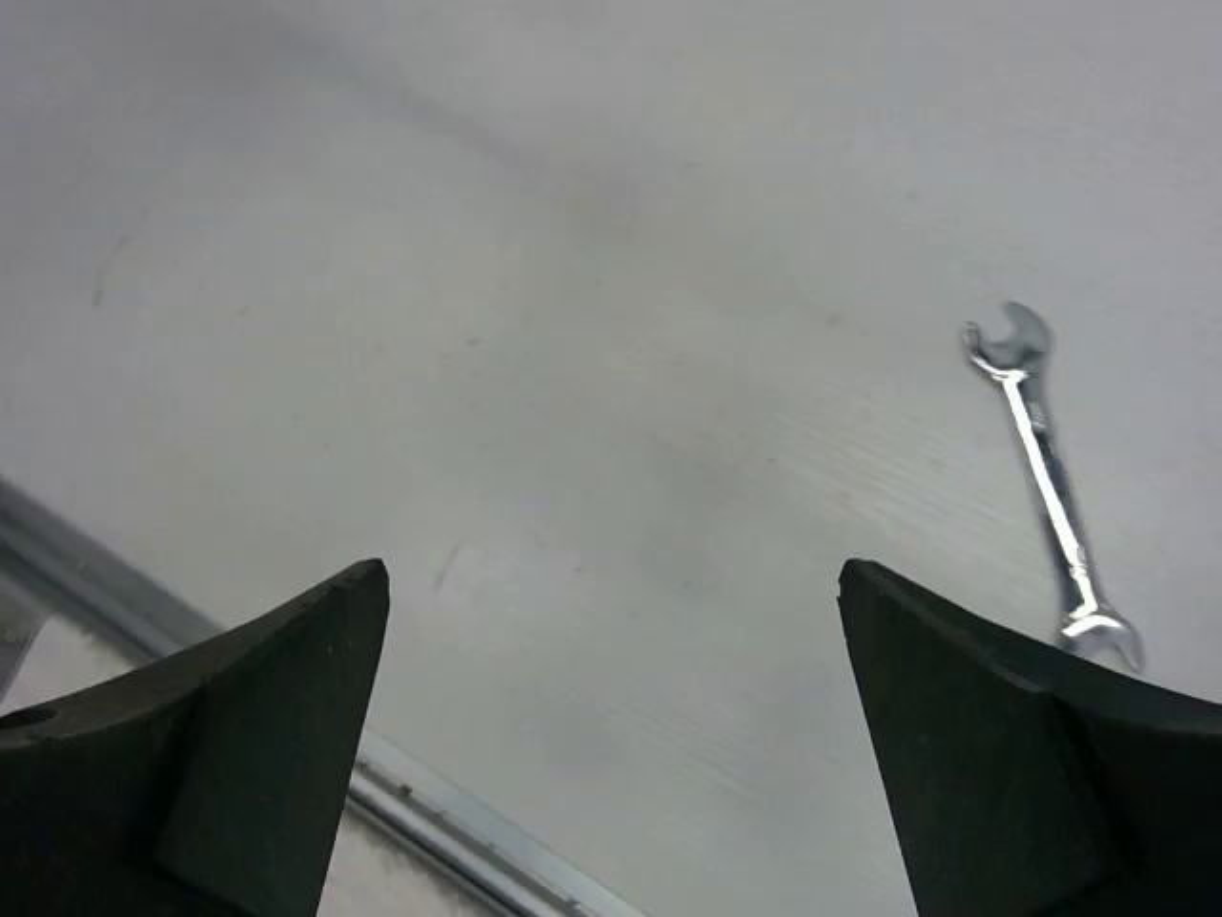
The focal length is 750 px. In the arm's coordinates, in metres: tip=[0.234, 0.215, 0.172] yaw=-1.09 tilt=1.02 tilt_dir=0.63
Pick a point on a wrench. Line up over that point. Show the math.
Wrench: pixel (1012, 362)
Going straight down, the gripper lands at: (710, 582)
Offset right in the image ≈ 0.129 m
Offset up in the image ≈ 0.089 m
Image right, in the arm's axes = (cos(yaw), sin(yaw)) = (cos(-1.09), sin(-1.09)) = (0.462, -0.887)
Image up, in the arm's axes = (-sin(yaw), cos(yaw)) = (0.887, 0.462)
Move = offset right * image right + offset up * image up = 0.129 * (0.462, -0.887) + 0.089 * (0.887, 0.462) = (0.139, -0.073) m
Goal = tip + move = (0.234, 0.215) + (0.139, -0.073) = (0.373, 0.142) m
Length of the move = sqrt(0.139^2 + (-0.073)^2) = 0.157 m
Lined up before moving (within 0.02 m)? 0.157 >= 0.02, so no
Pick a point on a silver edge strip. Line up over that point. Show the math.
Silver edge strip: pixel (58, 568)
Going straight down, the gripper lands at: (710, 582)
Offset right in the image ≈ -0.351 m
Offset up in the image ≈ 0.008 m
Image right, in the arm's axes = (cos(yaw), sin(yaw)) = (cos(-1.09), sin(-1.09)) = (0.462, -0.887)
Image up, in the arm's axes = (-sin(yaw), cos(yaw)) = (0.887, 0.462)
Move = offset right * image right + offset up * image up = -0.351 * (0.462, -0.887) + 0.008 * (0.887, 0.462) = (-0.155, 0.315) m
Goal = tip + move = (0.234, 0.215) + (-0.155, 0.315) = (0.079, 0.530) m
Length of the move = sqrt((-0.155)^2 + 0.315^2) = 0.351 m
Lined up before moving (within 0.02 m)? 0.351 >= 0.02, so no
